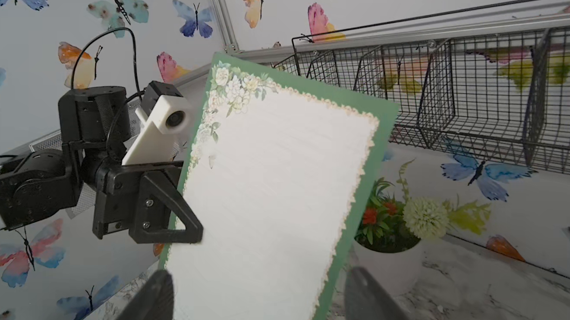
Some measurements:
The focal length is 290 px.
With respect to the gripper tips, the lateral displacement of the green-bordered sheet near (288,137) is 24 mm to the right.
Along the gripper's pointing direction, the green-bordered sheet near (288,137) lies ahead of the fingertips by 112 mm.
